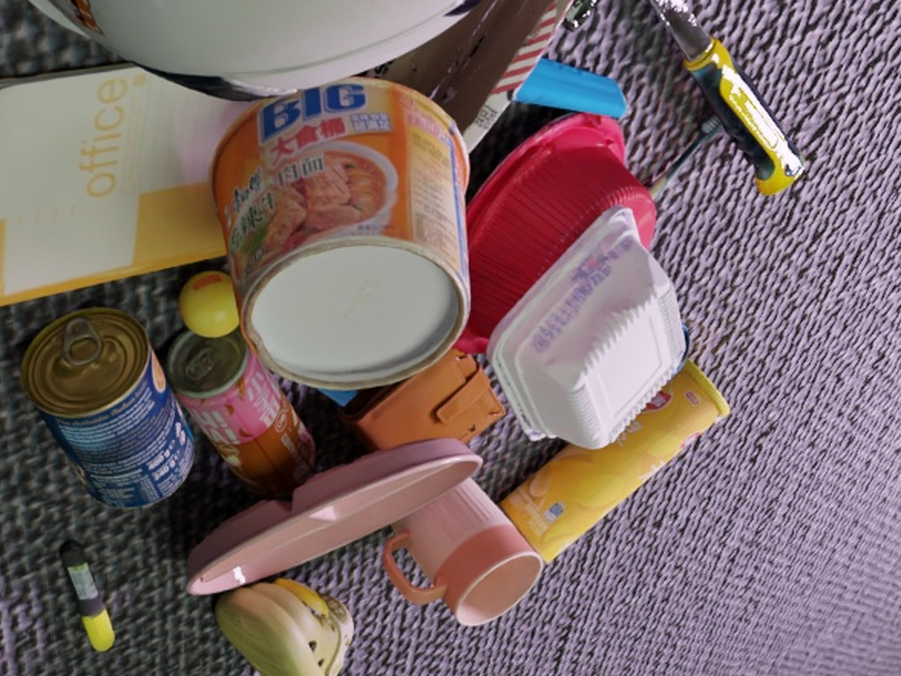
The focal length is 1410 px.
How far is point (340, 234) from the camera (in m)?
0.713
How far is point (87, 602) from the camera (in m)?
0.988
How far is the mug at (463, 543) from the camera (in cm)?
114.2
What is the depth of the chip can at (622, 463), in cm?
123.9
